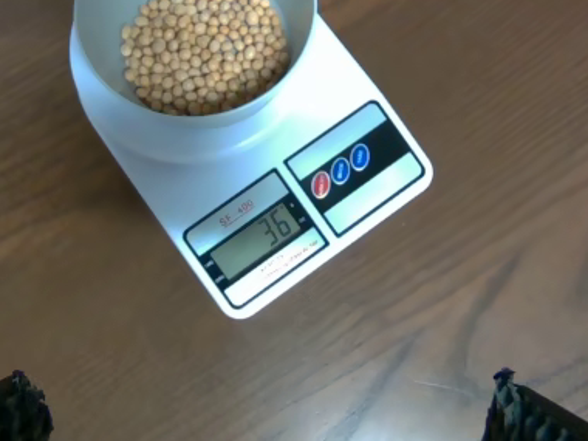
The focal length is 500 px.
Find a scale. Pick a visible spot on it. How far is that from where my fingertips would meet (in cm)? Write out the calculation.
Where the fingertips would meet: at (265, 411), depth ≈ 9.5 cm
Scale: at (268, 186), depth ≈ 29.6 cm
Ahead = object depth - fingertip depth = 29.6 - 9.5 = 20.1 cm
Right of the fingertips ≈ 0.0 cm
Down from the fingertips ≈ -6.2 cm
Straight-line distance = sqrt(ahead^2 + right^2 + down^2) = sqrt(20.1^2 + 0.0^2 + (-6.2)^2) = 21.0 cm
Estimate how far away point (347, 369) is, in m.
0.30
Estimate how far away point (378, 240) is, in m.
0.31
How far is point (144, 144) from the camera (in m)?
0.26
